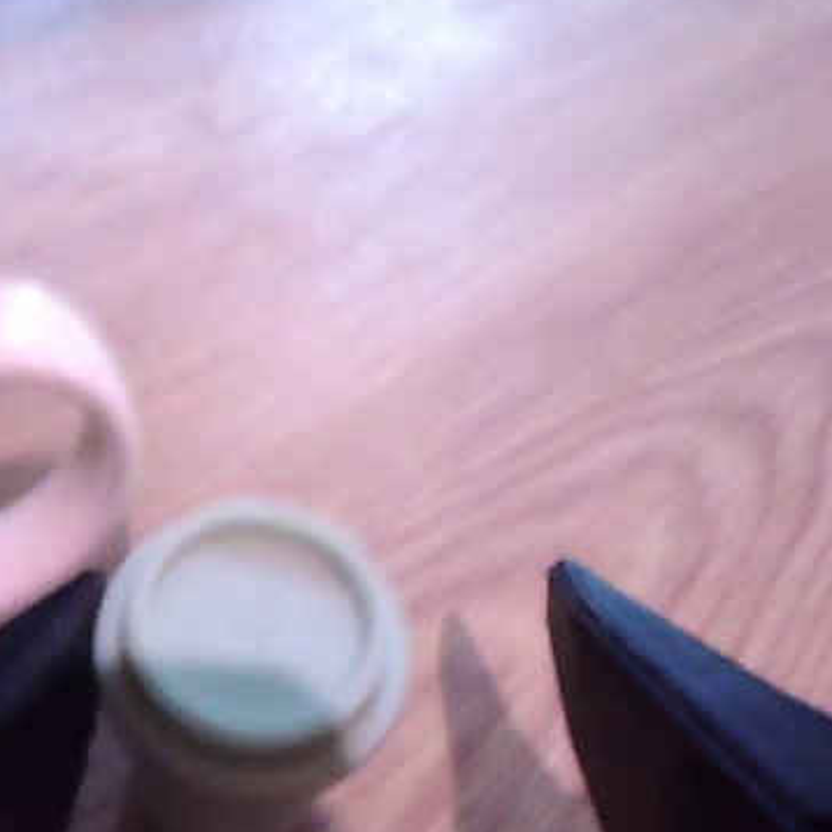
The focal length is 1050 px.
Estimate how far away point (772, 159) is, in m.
0.31
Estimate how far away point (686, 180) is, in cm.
29.5
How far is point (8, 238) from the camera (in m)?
0.23
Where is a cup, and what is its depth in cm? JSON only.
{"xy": [252, 637], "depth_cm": 11.8}
